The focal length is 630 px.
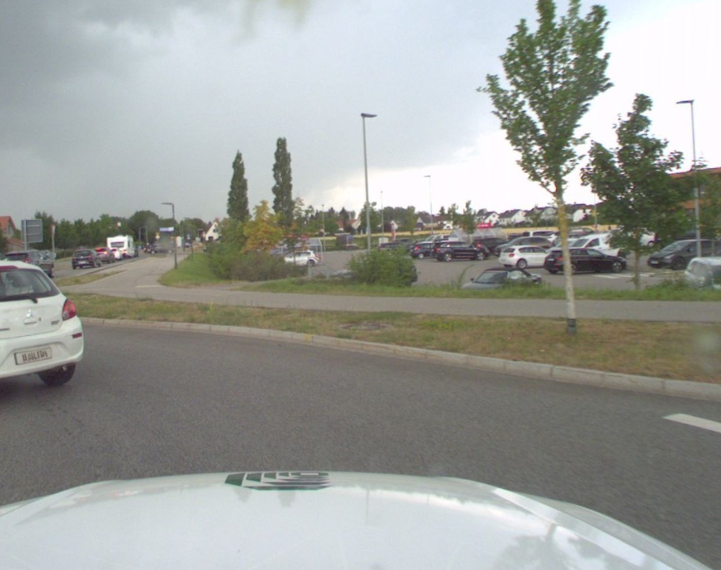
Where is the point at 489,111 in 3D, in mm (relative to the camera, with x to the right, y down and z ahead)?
(1894, -2627, 9817)

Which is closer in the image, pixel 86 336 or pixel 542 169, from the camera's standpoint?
pixel 86 336

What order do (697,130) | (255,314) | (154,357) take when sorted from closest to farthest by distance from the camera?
(154,357) < (255,314) < (697,130)

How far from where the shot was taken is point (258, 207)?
139 ft

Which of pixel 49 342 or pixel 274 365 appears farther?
pixel 274 365

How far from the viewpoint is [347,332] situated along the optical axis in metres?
10.1

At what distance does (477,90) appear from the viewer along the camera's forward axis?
9.52m

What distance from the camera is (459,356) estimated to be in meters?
8.27

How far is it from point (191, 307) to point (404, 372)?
860 cm

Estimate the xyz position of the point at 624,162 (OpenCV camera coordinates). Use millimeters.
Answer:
(6890, -3317, 17978)

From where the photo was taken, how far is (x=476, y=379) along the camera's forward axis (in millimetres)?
7210

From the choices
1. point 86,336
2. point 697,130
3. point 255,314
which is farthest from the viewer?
point 697,130

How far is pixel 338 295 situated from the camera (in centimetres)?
1700

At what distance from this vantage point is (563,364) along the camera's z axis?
24.9ft

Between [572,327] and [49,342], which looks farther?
[572,327]

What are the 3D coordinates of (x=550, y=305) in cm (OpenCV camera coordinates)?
(359, 35, 1318)

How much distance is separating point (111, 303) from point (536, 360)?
13.0m

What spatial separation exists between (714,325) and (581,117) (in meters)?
3.59

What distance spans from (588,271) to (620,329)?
92.7ft

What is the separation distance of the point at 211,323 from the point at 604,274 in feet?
90.1

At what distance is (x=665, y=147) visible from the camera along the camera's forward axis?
60.6ft

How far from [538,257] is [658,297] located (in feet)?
92.6

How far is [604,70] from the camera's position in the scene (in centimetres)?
872
